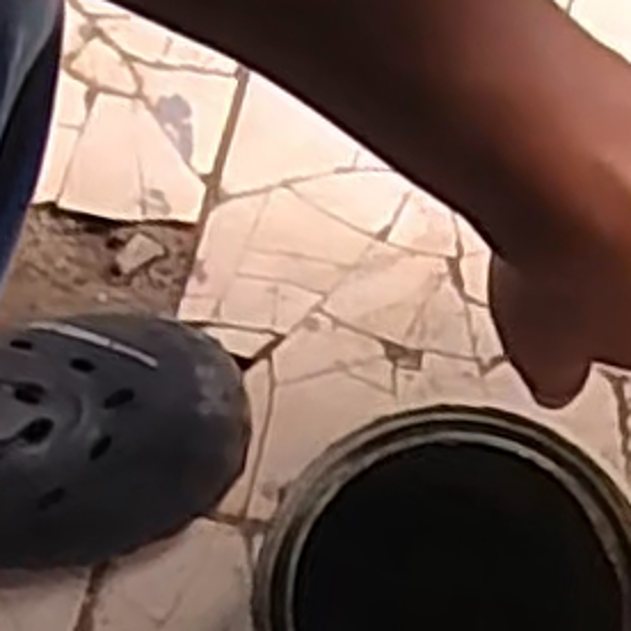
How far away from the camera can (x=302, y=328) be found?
2.389 ft

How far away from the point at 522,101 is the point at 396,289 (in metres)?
0.421

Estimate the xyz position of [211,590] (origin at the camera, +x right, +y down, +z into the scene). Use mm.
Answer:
(-49, 130, 683)

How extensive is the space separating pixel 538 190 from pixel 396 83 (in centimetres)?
4.4

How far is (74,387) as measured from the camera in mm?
654

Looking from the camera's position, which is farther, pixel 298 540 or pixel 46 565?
pixel 46 565

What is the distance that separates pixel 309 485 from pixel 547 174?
9.60 inches

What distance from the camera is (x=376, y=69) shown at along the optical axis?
0.312 metres

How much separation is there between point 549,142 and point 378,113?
0.129 feet

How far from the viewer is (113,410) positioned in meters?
0.649

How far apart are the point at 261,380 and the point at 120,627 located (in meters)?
0.138

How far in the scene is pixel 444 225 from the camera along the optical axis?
74.2 centimetres

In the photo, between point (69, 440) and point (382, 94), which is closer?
point (382, 94)

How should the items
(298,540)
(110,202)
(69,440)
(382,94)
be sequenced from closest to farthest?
1. (382,94)
2. (298,540)
3. (69,440)
4. (110,202)

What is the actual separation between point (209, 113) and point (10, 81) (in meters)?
0.388

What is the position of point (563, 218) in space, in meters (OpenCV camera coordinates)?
(0.058, -0.023, 0.337)

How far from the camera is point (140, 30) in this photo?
2.497 feet

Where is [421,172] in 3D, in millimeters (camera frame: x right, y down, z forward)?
(25, -33, 334)

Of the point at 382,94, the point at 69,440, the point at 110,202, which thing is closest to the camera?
the point at 382,94

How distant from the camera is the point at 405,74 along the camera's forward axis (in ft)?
1.023

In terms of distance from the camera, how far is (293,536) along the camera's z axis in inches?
21.24

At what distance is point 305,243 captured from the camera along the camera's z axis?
0.745 metres
